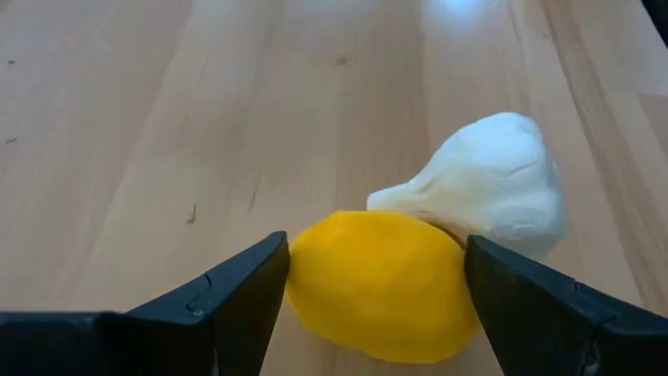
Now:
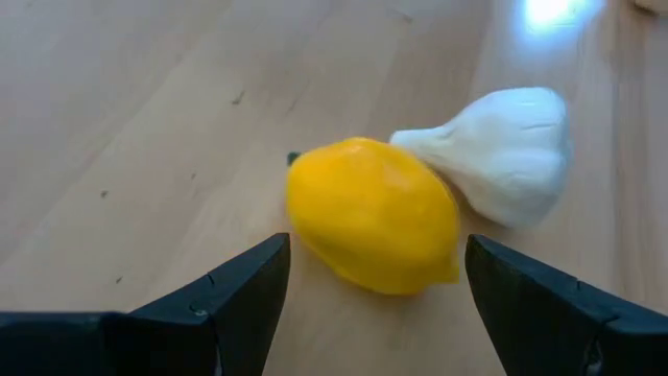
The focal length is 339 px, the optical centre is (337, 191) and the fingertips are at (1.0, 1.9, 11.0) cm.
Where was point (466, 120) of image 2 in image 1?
[441, 169]
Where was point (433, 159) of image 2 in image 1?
[420, 214]
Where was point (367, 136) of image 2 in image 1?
[342, 206]
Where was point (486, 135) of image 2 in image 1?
[471, 185]
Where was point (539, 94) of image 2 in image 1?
[507, 124]
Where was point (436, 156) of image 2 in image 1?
[422, 211]
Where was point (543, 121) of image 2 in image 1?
[524, 162]
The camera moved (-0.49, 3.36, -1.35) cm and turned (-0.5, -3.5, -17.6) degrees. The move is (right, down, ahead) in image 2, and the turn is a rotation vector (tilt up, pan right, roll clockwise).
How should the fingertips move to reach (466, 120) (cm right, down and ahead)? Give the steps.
Same point in image 1: (441, 169)
Lens distortion: small
Corrected for the turn = (441, 169) rotated by (0.5, 3.5, 17.6) degrees = (466, 202)
Disparity in y = 202 - 120 = 82 px
Pixels from centre = 202 - 191 = 11 px
Depth = (focal length × move down - pixels from centre × move ahead) / disparity = (339 × 3.36 - 11 × (-1.35)) / 82 = (1139.04 - (-14.85)) / 82 = 1153.89 / 82 = 14.1 cm
Right of the camera = (x - centre x) × depth / focal length = (466 - 337) × 14.1 / 339 = 5.4 cm
Down from the camera = (y - centre y) × depth / focal length = (120 - 191) × 14.1 / 339 = -3.0 cm
From the fingertips = (right, down, depth) - fingertips = (5.4, -3.0, 14.1) - (1.0, 1.9, 11.0) = (4.4, -4.9, 3.1) cm
Would closing now pinch that exact spot? no
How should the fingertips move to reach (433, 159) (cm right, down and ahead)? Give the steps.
Same point in image 1: (420, 214)
Lens distortion: small
Corrected for the turn = (420, 214) rotated by (0.5, 3.5, 17.6) degrees = (431, 239)
Disparity in y = 239 - 159 = 80 px
Pixels from centre = 239 - 191 = 48 px
Depth = (focal length × move down - pixels from centre × move ahead) / disparity = (339 × 3.36 - 48 × (-1.35)) / 80 = (1139.04 - (-64.8)) / 80 = 1203.84 / 80 = 15.0 cm
Right of the camera = (x - centre x) × depth / focal length = (433 - 337) × 15.0 / 339 = 4.2 cm
Down from the camera = (y - centre y) × depth / focal length = (159 - 191) × 15.0 / 339 = -1.4 cm
From the fingertips = (right, down, depth) - fingertips = (4.2, -1.4, 15.0) - (1.0, 1.9, 11.0) = (3.2, -3.3, 4.0) cm
Would closing now pinch that exact spot? no
